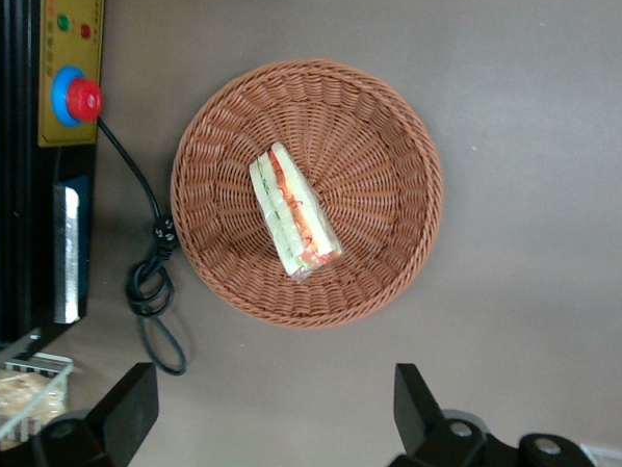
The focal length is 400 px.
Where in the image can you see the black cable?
(152, 287)

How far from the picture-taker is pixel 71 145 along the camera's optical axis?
42.2 centimetres

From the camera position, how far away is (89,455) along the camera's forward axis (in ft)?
0.306

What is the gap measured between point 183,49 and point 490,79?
0.343m

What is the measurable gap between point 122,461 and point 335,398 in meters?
0.482

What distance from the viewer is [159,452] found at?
1.968ft

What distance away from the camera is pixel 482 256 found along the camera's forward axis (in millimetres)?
499

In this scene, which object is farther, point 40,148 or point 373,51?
point 373,51

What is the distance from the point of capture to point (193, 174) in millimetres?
447

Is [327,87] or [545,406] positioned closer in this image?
[327,87]

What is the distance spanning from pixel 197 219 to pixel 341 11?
0.278 metres

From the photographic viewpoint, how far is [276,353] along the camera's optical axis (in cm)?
54.7

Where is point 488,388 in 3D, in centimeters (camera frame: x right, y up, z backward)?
(24.2, -21.2, -54.6)

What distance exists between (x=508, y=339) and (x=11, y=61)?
0.615 metres

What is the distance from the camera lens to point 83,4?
39.6 centimetres

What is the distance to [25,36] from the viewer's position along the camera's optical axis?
34.0 cm

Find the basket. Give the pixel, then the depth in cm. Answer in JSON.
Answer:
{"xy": [390, 141], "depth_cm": 44.7}

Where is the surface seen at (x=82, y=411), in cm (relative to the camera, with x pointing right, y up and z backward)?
(-33.7, -26.3, -58.6)

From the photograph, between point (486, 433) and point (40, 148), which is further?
point (40, 148)
